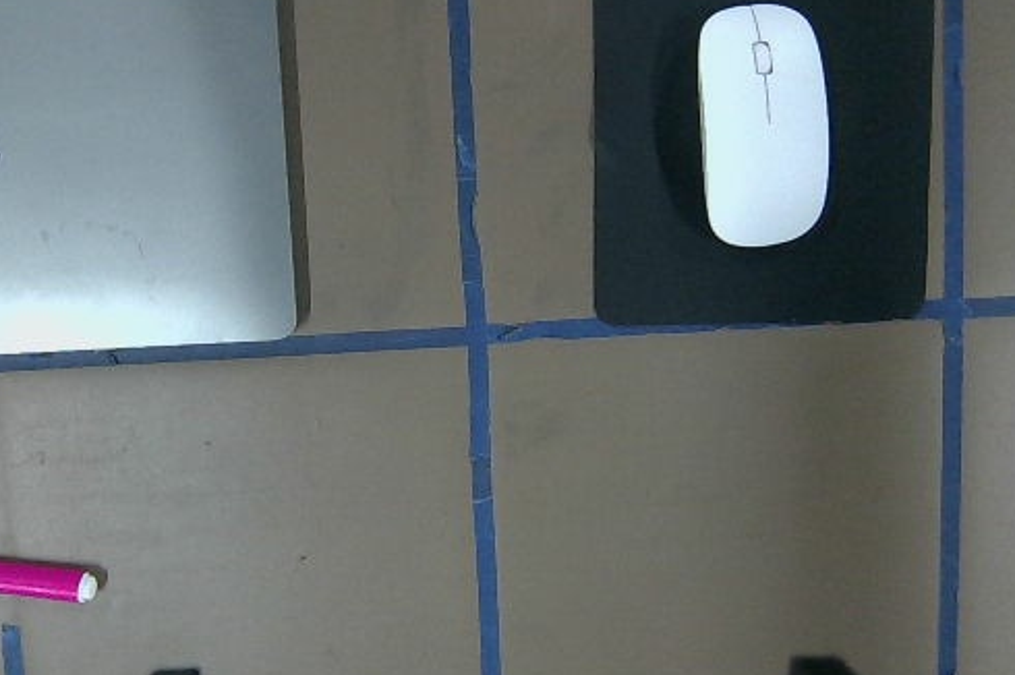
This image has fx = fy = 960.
true length of the mouse located at x=761, y=67 - 112 millimetres.
breadth of the mouse located at x=761, y=67 - 58 millimetres.
